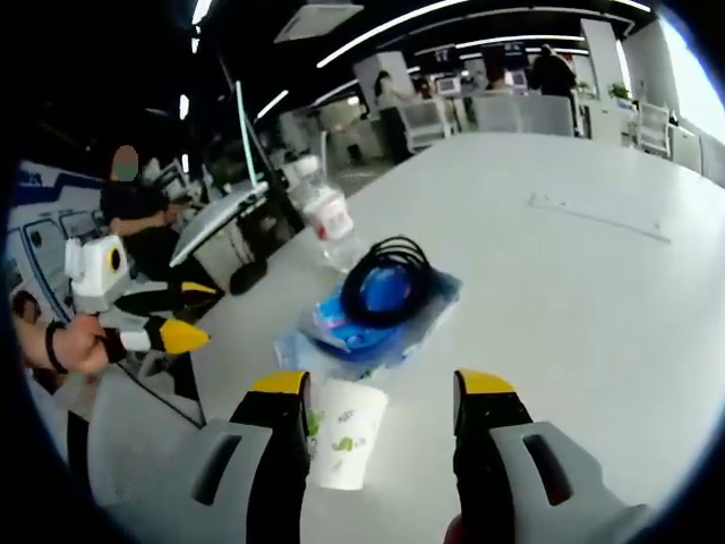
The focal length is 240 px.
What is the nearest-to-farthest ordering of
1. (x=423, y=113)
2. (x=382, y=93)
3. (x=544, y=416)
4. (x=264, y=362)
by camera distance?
(x=544, y=416) → (x=264, y=362) → (x=423, y=113) → (x=382, y=93)

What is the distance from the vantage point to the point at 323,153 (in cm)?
132.5

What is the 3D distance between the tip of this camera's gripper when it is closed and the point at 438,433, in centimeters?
9.1

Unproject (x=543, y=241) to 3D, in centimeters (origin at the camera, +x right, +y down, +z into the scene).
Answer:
(23.0, -3.1, 26.8)

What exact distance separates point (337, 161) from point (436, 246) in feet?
14.26

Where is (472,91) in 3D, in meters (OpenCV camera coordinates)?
(1.404, -2.471, 2.542)

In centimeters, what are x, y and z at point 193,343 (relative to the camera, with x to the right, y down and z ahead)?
(-16.1, 7.0, 16.0)

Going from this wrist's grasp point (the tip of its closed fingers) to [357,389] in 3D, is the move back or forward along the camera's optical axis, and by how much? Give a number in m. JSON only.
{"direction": "forward", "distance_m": 0.026}

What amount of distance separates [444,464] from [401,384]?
86 mm

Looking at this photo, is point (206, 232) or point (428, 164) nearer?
point (206, 232)

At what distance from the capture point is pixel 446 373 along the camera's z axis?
193 mm

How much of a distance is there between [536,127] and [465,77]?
2.83 m

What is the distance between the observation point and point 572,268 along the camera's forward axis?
0.22 m

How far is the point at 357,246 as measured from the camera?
35.4 centimetres

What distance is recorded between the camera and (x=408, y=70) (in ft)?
9.39

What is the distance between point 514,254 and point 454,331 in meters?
0.14

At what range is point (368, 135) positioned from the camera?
3.59m

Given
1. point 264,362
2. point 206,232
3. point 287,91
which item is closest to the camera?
point 264,362

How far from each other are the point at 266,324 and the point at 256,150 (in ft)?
1.49

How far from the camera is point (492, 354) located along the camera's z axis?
0.19 metres

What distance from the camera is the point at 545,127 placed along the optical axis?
0.65 meters

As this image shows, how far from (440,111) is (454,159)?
75.65 inches

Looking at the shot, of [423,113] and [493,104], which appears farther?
[423,113]

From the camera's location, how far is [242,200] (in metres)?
0.42

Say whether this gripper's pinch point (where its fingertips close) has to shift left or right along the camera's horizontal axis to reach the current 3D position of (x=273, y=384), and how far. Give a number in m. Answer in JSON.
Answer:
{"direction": "left", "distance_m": 0.052}

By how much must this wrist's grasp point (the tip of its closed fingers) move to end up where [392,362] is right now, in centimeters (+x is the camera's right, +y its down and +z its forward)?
(0.6, 3.4, 8.2)

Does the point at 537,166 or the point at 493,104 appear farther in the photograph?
the point at 493,104
